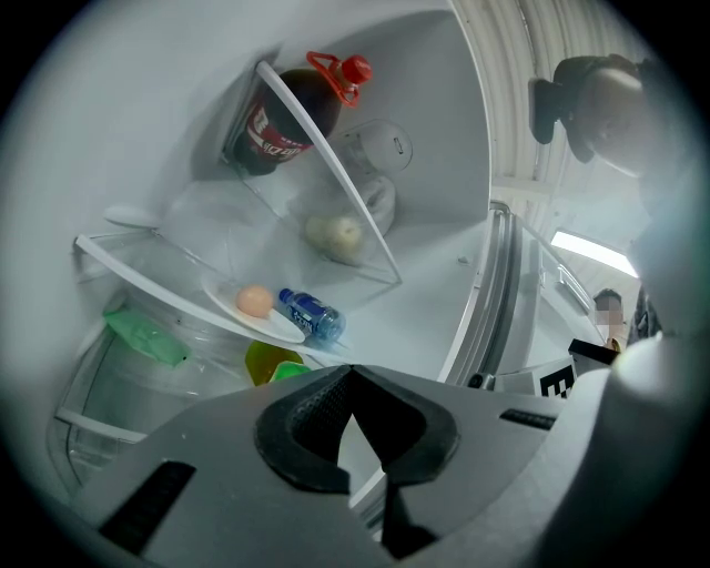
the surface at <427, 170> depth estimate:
12 inches
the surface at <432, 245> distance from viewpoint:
14 inches
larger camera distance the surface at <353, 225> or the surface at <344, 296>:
The surface at <344, 296>
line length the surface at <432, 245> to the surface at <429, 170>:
6 inches
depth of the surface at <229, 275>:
13 inches
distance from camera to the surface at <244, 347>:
15 inches
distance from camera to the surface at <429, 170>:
12 inches
